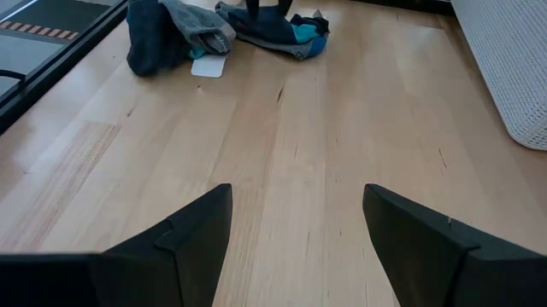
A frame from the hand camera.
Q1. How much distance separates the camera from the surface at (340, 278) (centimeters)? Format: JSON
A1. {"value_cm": 18.8}

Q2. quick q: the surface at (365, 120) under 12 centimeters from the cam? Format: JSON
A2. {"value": false}

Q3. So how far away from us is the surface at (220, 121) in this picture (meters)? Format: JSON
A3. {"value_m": 0.275}

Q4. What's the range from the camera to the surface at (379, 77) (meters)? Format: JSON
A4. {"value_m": 0.346}

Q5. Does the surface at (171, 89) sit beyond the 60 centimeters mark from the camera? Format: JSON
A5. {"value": false}

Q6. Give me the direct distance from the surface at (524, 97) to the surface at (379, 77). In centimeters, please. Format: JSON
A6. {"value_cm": 14.3}

